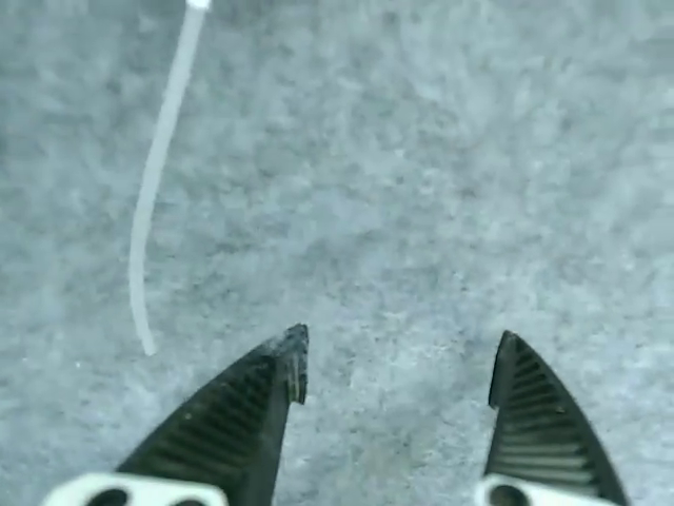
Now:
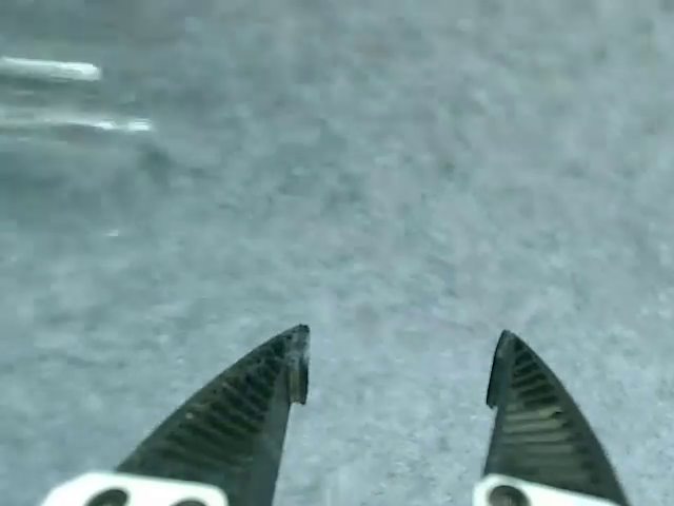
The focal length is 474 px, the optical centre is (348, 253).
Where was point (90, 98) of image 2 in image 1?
out of view
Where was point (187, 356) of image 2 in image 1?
[91, 356]
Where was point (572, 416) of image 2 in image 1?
on the gripper
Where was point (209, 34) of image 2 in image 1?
out of view
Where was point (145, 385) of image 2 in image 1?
[53, 399]
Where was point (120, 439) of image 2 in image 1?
[54, 464]
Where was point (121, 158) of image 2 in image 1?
out of view
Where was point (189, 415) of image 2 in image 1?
on the gripper
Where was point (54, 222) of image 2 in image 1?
out of view
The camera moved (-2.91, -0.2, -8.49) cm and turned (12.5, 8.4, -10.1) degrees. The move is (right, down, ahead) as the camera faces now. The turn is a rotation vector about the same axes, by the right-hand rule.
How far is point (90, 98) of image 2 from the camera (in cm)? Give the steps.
Same point in image 1: out of view, so can't triangulate
Estimated depth ≈ 17.6 cm
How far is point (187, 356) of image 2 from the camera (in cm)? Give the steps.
Same point in image 1: (91, 356)
Lens distortion: small
Without the rotation = (91, 356) rotated by (-12.5, -8.4, 10.1) degrees = (-57, 425)
Parallax in x = -57 - 187 = -244 px
Pixels from centre = -57 - 348 = -405 px
Depth = (focal length * move right - pixels from centre * move ahead) / parallax = (474 * (-2.91) - (-405) * (-8.49)) / (-244) = (-1379.34 - 3438.45) / (-244) = -4817.79 / (-244) = 19.7 cm
